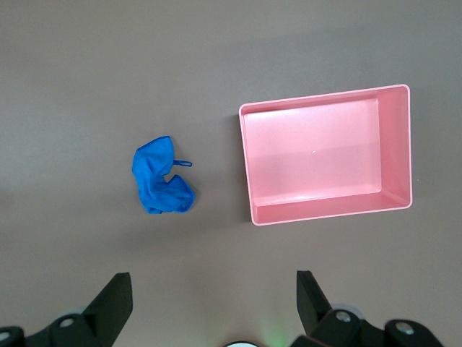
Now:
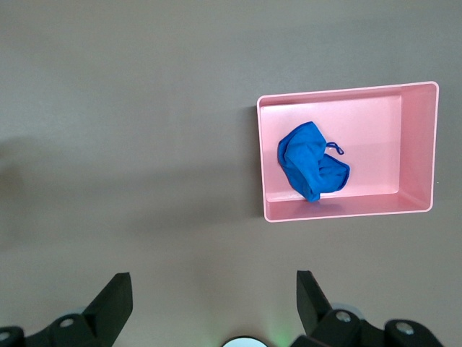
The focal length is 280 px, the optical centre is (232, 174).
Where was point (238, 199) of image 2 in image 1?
[227, 205]
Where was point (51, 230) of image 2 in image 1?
[43, 245]
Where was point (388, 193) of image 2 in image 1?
[371, 192]
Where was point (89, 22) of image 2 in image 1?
[74, 40]
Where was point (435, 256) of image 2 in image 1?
[420, 251]
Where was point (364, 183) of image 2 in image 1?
[347, 183]
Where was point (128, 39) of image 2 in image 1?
[113, 55]
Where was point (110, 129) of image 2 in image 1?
[98, 142]
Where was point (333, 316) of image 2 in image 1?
on the gripper
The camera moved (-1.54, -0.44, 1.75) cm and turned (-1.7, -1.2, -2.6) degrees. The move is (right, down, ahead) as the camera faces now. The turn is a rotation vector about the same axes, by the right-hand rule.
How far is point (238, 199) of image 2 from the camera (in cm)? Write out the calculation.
Match in image 1: (227, 205)
Lens distortion: small
Without the rotation = (227, 205) rotated by (1.7, 1.2, 2.6) degrees = (232, 196)
Disparity in x = 232 − 238 = -6 px, too small to triangulate
Depth by eye ≈ 64.5 cm
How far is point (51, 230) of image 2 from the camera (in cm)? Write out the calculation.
Match in image 1: (43, 245)
Lens distortion: small
Without the rotation = (43, 245) rotated by (1.7, 1.2, 2.6) degrees = (50, 227)
Disparity in y = 227 − 230 = -3 px, too small to triangulate
Depth by eye ≈ 68.1 cm
